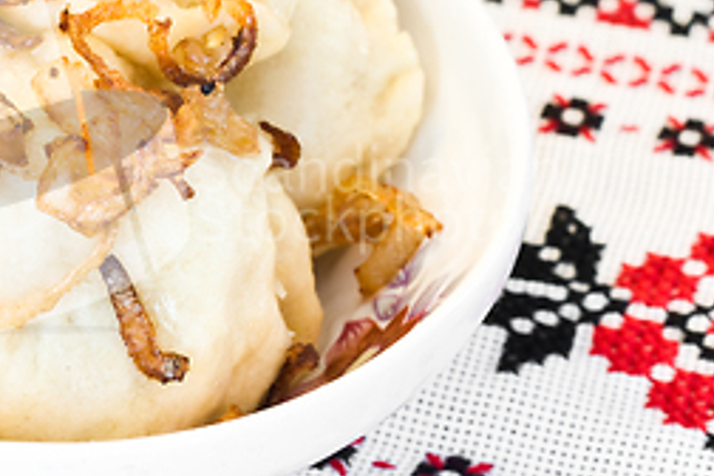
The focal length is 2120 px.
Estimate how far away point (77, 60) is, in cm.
33.6
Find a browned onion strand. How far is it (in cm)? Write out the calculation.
Position in the image: (109, 182)
Edge pixels: (38, 199), (196, 154)
Size in the image = sqrt((196 - 38)**2 + (199 - 154)**2) = 164 px
True size ~ 2.5 cm
Depth = focal length * true size / size in the image = 2120 * 2.5 / 164 = 32.3 cm
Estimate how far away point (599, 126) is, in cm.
45.9
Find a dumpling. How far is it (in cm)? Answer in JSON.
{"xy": [86, 262], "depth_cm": 32.4}
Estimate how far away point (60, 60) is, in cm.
33.5
